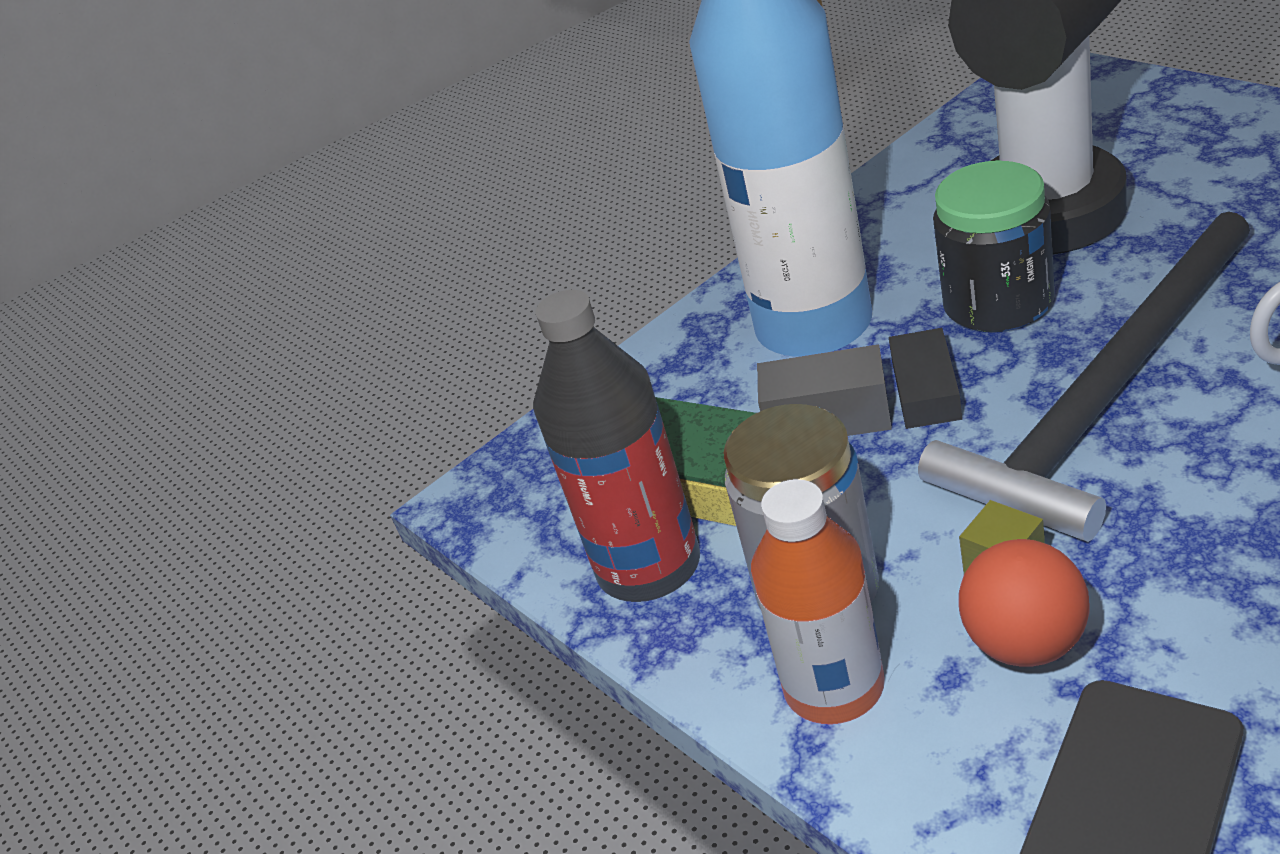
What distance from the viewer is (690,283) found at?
7.830 ft

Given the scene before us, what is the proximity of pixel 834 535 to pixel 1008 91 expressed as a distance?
1.432 feet

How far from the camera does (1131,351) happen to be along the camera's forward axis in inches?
33.85

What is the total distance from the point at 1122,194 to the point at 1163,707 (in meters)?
0.451

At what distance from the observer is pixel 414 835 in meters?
1.618

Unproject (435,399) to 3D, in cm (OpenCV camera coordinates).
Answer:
(-34.9, -4.7, 230.0)

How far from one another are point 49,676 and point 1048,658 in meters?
1.709

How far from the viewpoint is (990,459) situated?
81.3cm

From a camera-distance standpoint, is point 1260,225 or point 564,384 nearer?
point 564,384

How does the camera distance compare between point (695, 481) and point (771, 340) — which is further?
point (771, 340)

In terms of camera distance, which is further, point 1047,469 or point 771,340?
point 771,340

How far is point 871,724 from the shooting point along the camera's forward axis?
717mm

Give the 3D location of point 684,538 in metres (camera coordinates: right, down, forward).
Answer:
(0.027, 0.067, 0.815)

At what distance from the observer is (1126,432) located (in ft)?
2.748

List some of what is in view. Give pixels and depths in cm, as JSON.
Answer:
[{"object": "hammer", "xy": [1084, 402], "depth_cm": 83.2}]

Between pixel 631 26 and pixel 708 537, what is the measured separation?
267.9 centimetres

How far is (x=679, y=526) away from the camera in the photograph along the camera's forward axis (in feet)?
2.649

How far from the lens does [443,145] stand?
305.3cm
